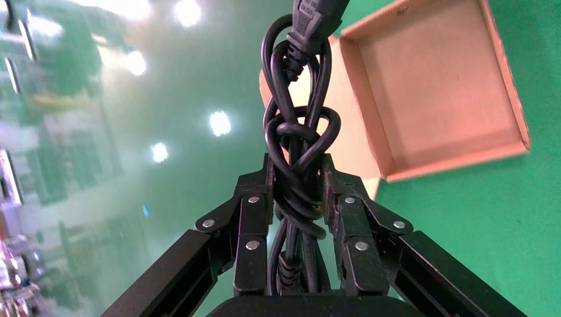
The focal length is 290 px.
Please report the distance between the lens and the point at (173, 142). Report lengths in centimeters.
Estimated at 80.0 centimeters.
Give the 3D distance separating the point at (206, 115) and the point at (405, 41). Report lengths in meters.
0.470 meters or so.
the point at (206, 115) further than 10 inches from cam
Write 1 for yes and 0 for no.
1
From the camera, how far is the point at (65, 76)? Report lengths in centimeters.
110.3 centimeters, roughly.
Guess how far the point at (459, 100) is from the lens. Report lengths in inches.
It's 16.2 inches away.
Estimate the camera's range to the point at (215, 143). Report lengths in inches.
It's 28.0 inches away.
